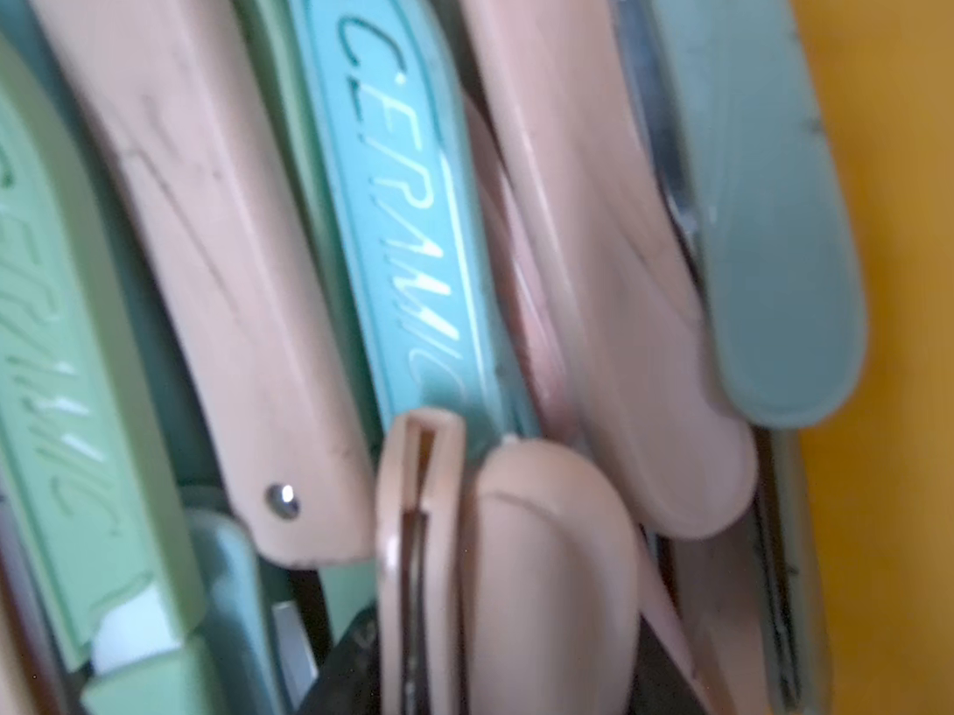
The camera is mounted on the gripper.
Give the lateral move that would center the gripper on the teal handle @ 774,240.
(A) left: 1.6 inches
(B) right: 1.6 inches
(B)

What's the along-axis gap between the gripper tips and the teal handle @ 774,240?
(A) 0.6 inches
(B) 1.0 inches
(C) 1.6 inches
(A)

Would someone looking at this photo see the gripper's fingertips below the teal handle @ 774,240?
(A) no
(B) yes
(B)

